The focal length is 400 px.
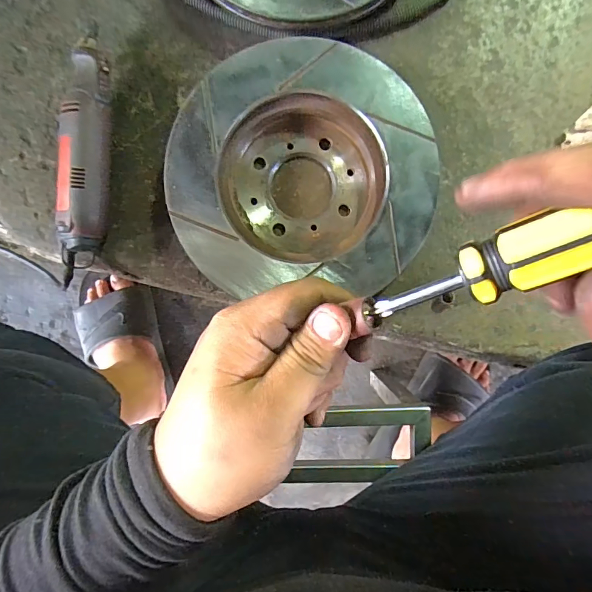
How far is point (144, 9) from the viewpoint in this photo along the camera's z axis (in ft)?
1.358

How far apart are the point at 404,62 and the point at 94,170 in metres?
0.329

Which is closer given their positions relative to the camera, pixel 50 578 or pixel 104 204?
pixel 50 578

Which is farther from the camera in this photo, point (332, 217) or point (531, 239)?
point (332, 217)

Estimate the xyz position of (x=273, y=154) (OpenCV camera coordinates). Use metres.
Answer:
(-0.023, -0.145, 0.416)

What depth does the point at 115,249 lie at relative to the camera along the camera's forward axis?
42.4cm

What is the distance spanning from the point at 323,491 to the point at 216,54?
632mm

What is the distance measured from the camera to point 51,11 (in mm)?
415

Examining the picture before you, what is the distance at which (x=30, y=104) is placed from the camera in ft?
1.368

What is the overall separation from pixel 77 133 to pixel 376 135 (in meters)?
0.278

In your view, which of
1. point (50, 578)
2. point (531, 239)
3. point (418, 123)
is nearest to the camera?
point (531, 239)

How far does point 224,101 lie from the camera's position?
373mm

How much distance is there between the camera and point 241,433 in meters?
0.143

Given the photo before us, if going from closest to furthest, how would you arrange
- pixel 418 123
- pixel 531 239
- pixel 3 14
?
1. pixel 531 239
2. pixel 418 123
3. pixel 3 14

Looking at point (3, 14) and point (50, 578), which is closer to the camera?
point (50, 578)

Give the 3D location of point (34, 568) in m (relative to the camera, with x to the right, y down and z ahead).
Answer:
(-0.104, 0.108, 0.160)

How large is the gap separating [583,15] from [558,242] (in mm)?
468

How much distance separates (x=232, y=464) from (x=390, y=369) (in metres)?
0.548

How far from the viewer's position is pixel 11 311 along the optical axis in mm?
646

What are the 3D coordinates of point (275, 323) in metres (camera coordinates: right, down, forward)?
(-0.008, 0.011, 0.157)

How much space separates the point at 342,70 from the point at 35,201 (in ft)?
1.110

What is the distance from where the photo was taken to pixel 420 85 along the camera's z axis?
422 millimetres

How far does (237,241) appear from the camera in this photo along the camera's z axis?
379 mm
